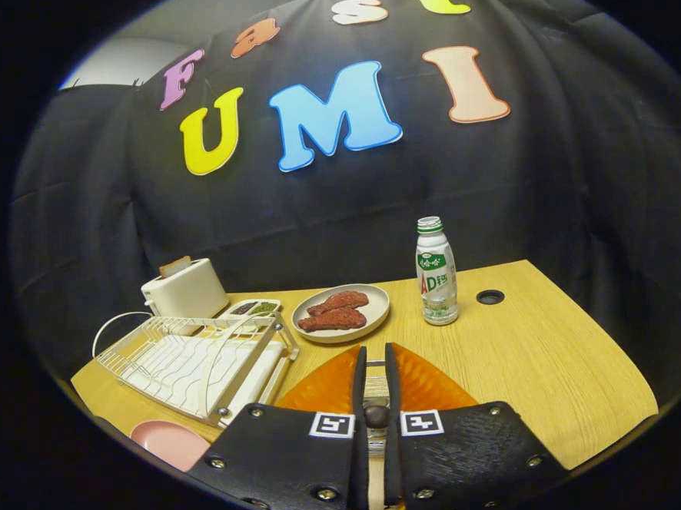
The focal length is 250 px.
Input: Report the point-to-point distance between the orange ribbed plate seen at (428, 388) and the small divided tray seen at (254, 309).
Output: 57.5 cm
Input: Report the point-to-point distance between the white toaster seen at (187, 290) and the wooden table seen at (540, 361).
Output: 71.8 cm
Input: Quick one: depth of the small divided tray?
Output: 54.9 cm
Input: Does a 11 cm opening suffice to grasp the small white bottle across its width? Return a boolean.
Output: true
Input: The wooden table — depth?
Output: 24.2 cm
